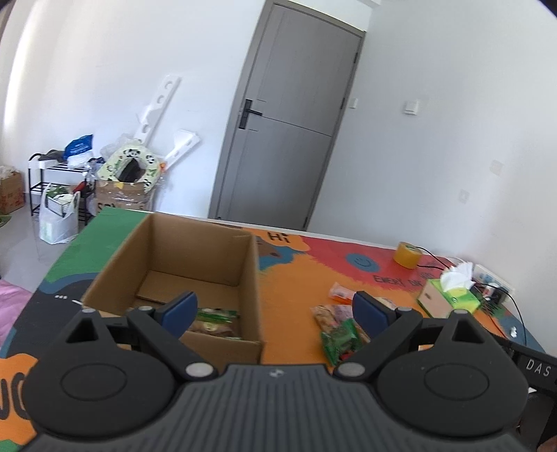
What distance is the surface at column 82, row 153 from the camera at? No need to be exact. 149 cm.
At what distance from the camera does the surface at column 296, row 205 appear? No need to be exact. 223 cm.
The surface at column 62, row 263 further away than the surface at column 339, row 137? No.
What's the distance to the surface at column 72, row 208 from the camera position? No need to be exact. 133 cm.
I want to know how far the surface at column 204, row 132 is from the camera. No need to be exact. 177 cm.
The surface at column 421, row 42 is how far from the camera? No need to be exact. 105 cm.
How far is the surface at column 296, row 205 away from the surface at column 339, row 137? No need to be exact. 69 cm.
